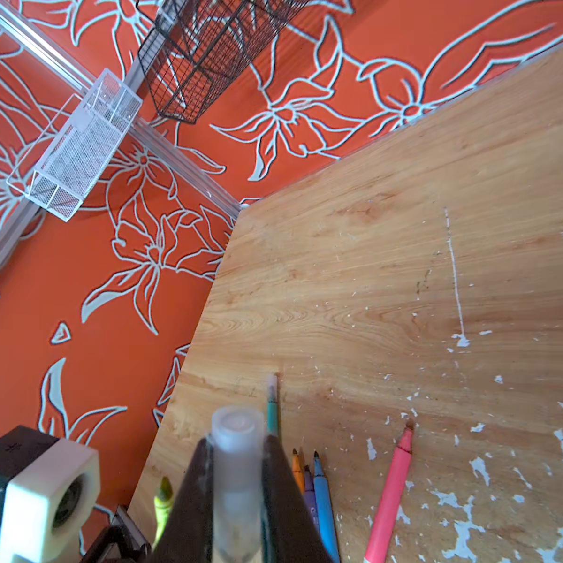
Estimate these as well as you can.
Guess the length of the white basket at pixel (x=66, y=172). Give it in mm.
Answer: Roughly 282 mm at its longest.
